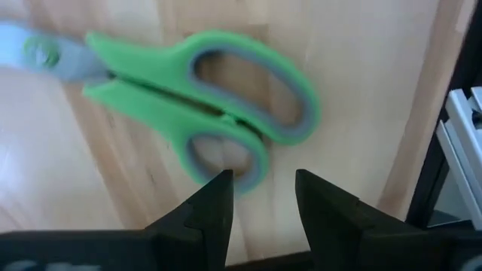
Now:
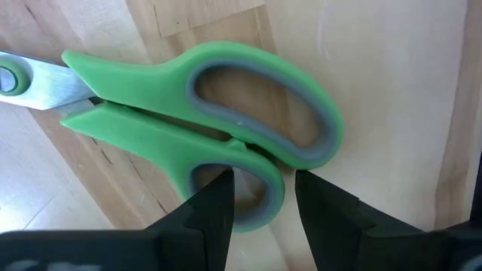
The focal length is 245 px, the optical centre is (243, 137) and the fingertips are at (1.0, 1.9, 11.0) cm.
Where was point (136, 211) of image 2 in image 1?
[124, 169]
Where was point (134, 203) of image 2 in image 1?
[124, 162]
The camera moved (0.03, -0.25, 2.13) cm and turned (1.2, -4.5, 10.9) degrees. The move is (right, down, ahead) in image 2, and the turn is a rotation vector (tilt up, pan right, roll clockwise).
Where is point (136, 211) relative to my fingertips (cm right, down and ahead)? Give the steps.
Match in image 1: (124, 169)
Lens distortion: small
With the camera's turn undone = (124, 169) rotated by (-1.2, 4.5, -10.9) degrees = (155, 193)
Parallax in x = 155 - 136 = 19 px
Pixels from centre = 155 - 243 = -88 px
Depth = (focal length × move right - pixels from centre × move ahead) / parallax = (245 × 0.03 - (-88) × 2.13) / 19 = (7.35 - (-187.44)) / 19 = 194.79 / 19 = 10.3 cm
Right of the camera = (x - centre x) × depth / focal length = (136 - 243) × 10.3 / 245 = -4.5 cm
Down from the camera = (y - centre y) × depth / focal length = (211 - 137) × 10.3 / 245 = 3.1 cm
Offset = (right, down, depth) - fingertips = (-4.5, 3.1, 10.3) - (1.0, 1.9, 11.0) = (-5.5, 1.2, -0.7) cm
If I closed now, would that point be between the fingertips? no
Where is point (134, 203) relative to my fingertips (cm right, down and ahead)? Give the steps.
Match in image 1: (124, 162)
Lens distortion: small
With the camera's turn undone = (124, 162) rotated by (-1.2, 4.5, -10.9) degrees = (154, 186)
Parallax in x = 154 - 134 = 20 px
Pixels from centre = 154 - 243 = -89 px
Depth = (focal length × move right - pixels from centre × move ahead) / parallax = (245 × 0.03 - (-89) × 2.13) / 20 = (7.35 - (-189.57)) / 20 = 196.92 / 20 = 9.8 cm
Right of the camera = (x - centre x) × depth / focal length = (134 - 243) × 9.8 / 245 = -4.4 cm
Down from the camera = (y - centre y) × depth / focal length = (203 - 137) × 9.8 / 245 = 2.6 cm
Offset = (right, down, depth) - fingertips = (-4.4, 2.6, 9.8) - (1.0, 1.9, 11.0) = (-5.4, 0.7, -1.2) cm
If I closed now, would that point be between the fingertips? no
